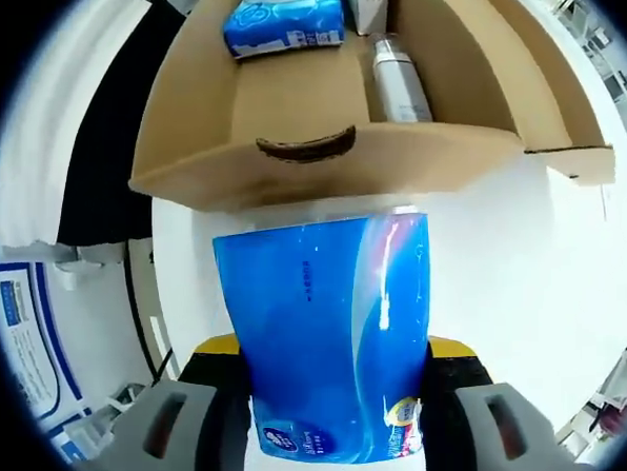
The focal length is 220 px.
(1) Find the distance between point column 241, row 396 and the blue tissue pack at column 326, row 334. Report lengths in mm.
Solution: 43
(2) distance from camera to point column 241, row 396, in mm?
Solution: 66
(3) distance from camera to the blue tissue pack at column 326, row 334, in mm?
Solution: 72
(4) distance camera point column 493, row 376
Report lengths in mm.
Solution: 122
(5) Looking at this photo, what's the depth of point column 296, row 151, in mm?
Solution: 65
(6) Find the distance between point column 296, row 151 and point column 493, row 376. Report lengths in mm.
Solution: 239
